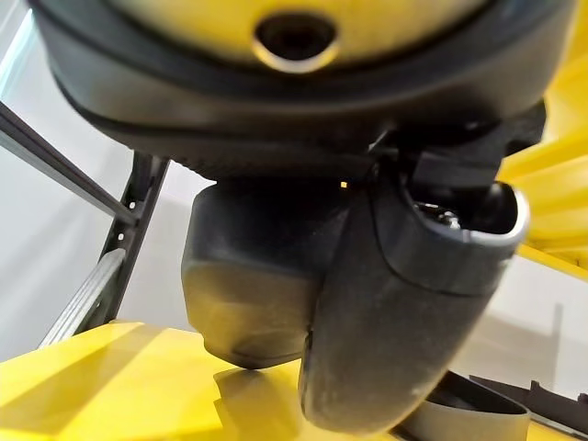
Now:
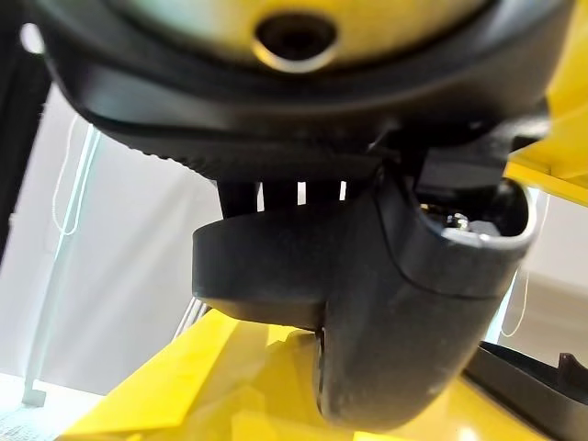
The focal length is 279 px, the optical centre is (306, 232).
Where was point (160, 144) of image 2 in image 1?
on the gripper
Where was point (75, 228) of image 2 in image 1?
out of view
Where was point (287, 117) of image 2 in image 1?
on the gripper
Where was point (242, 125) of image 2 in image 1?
on the gripper
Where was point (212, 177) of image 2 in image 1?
on the gripper
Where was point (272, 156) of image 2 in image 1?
on the gripper
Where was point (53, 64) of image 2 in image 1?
on the gripper
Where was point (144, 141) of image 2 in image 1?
on the gripper
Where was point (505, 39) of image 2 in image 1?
on the gripper
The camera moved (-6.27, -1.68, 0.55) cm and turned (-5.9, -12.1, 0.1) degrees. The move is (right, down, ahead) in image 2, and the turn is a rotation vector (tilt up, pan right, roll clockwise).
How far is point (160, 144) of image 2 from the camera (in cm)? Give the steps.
In image 1: it moves with the camera, so can't triangulate
Depth by eye ~ 6.1 cm
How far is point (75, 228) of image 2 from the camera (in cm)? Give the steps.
In image 1: out of view, so can't triangulate
Depth by eye ~ 78.8 cm
